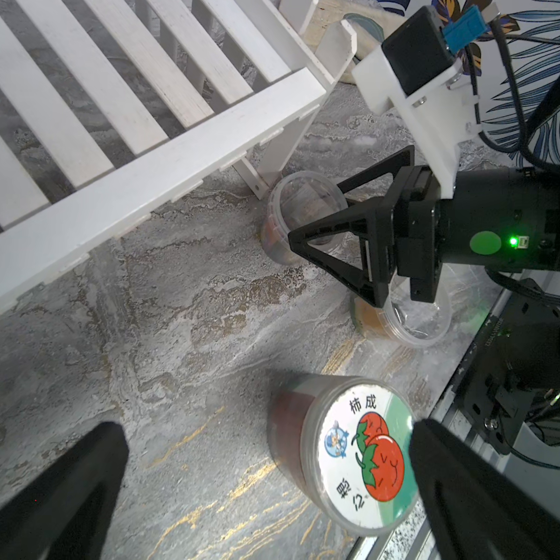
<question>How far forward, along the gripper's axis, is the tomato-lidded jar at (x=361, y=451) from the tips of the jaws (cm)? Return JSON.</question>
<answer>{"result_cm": 6.2}</answer>
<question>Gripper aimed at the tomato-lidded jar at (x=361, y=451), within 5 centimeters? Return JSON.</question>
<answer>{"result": false}</answer>
